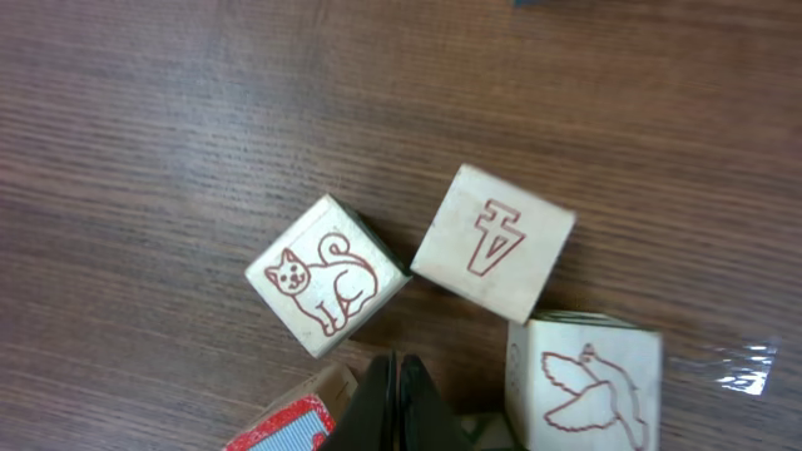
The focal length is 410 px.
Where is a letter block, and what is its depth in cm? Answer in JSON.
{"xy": [493, 242], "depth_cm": 9.8}
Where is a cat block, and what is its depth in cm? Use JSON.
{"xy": [328, 283], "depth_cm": 10.1}
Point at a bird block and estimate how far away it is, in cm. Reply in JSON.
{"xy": [587, 382], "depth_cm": 9.3}
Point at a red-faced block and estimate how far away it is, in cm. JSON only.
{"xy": [282, 430], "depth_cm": 9.8}
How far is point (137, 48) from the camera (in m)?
0.145
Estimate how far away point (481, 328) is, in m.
0.126
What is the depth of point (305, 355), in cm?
13.1
